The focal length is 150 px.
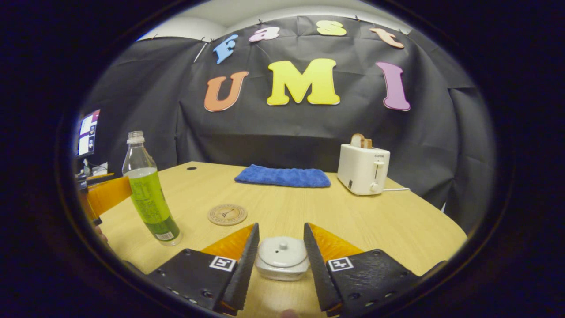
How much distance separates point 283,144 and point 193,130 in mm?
599

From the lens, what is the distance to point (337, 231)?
0.232 metres

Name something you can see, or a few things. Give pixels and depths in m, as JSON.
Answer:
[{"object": "teapot", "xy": [282, 263], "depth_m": 0.092}]

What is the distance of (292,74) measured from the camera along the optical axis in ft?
1.860

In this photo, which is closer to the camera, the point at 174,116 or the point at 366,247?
the point at 366,247

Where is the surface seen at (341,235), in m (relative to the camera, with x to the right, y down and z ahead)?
(0.111, 0.157, 0.218)

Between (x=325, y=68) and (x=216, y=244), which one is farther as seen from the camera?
(x=325, y=68)

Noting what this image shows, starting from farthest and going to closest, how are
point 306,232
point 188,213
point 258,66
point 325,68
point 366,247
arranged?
point 258,66 > point 325,68 > point 188,213 > point 366,247 > point 306,232

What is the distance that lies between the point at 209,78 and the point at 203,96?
163mm

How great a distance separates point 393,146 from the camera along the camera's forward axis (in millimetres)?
496

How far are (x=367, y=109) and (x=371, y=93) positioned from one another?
95 millimetres

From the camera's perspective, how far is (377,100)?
0.458 meters

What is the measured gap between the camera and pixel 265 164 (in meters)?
0.679

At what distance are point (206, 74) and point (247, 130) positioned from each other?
0.647 m

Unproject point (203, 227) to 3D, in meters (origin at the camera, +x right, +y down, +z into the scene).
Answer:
(-0.158, 0.146, 0.217)

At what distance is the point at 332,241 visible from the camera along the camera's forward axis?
94 mm

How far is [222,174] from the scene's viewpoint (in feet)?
1.853

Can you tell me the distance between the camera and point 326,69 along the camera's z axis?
50.9 centimetres
